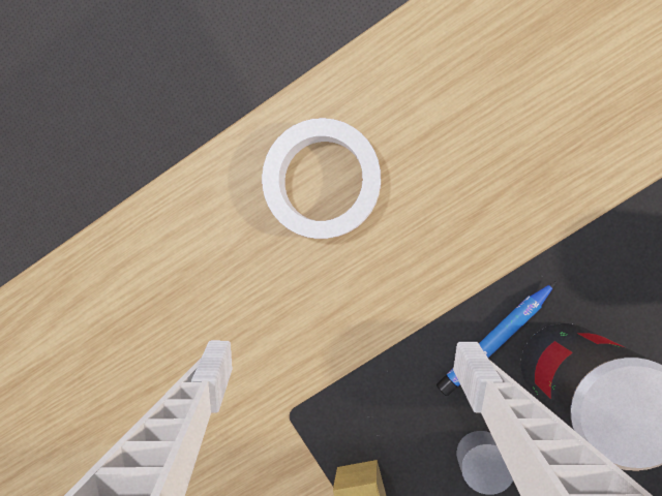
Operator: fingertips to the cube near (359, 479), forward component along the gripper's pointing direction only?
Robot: 15.8 cm.
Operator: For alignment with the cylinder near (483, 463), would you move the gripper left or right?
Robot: Right.
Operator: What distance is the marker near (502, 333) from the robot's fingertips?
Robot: 27.1 cm.
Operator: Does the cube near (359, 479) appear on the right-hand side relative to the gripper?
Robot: Yes.
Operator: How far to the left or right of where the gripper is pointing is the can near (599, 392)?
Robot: 17.0 cm right.
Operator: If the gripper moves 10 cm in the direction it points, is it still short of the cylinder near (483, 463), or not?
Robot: Yes.
